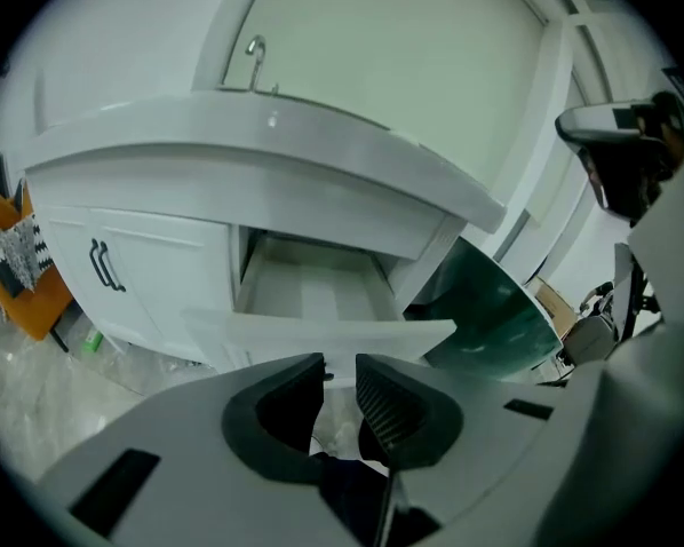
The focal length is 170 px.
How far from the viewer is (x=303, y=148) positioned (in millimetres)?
127

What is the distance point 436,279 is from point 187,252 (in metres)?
0.78

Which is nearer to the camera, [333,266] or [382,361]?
[382,361]

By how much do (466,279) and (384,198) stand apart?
0.49 meters

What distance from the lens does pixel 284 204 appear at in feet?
0.61

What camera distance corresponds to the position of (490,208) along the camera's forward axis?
0.19 meters

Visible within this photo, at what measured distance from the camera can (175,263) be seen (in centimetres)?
20.7

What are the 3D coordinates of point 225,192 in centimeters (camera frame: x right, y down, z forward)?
(-13.2, -9.2, 16.3)

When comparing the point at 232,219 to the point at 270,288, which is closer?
the point at 232,219

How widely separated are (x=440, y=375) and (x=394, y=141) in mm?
179

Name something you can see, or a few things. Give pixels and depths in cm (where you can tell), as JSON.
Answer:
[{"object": "sink desk", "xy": [257, 150]}, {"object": "drawer", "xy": [307, 294], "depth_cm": 31.8}, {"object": "black handles", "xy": [105, 270]}]

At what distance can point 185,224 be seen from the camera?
177mm

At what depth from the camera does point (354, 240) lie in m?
0.24

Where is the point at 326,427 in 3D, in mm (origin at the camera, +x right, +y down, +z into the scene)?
(-51, 557, 503)

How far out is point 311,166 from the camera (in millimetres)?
160

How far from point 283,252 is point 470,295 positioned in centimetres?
58.9

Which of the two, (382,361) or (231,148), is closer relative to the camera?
(382,361)

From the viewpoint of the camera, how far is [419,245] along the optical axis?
259 millimetres
